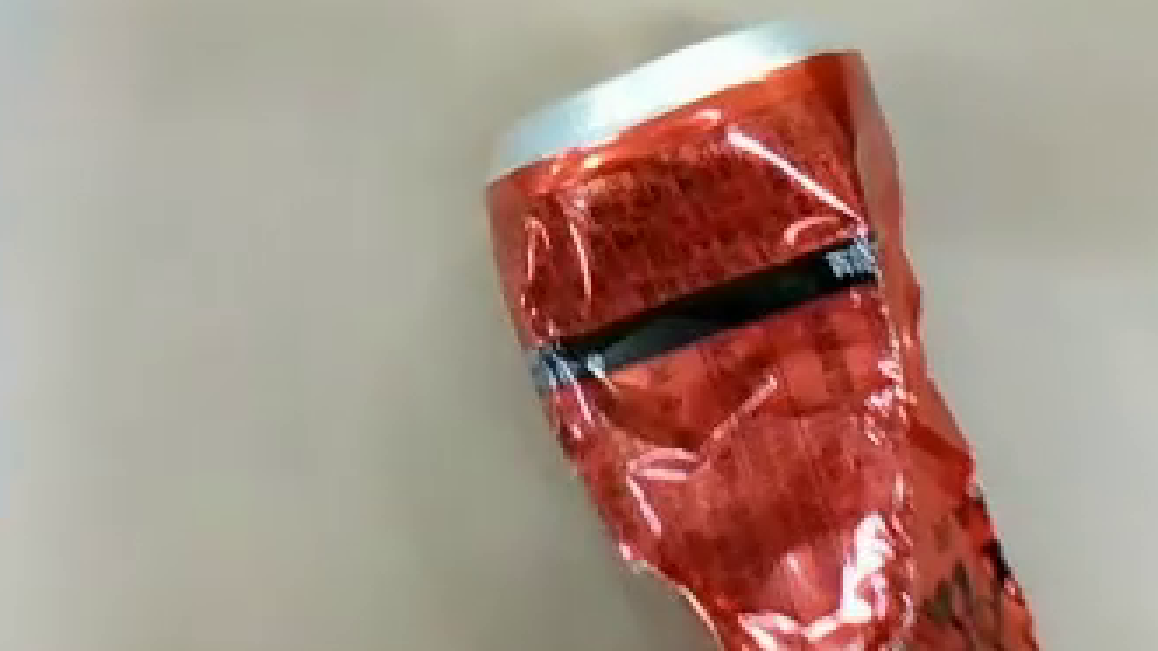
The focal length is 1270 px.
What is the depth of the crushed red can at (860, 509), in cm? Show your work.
Actual size ≈ 4.1 cm
Edge pixels: (656, 573), (973, 475)
Size in the image = √((973 - 656)² + (573 - 475)²) = 332 px
Depth = focal length × actual size / size in the image = 1270 × 4.1 / 332 = 15.7 cm
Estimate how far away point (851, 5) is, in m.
0.186
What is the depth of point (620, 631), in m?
0.196
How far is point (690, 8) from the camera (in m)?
0.186
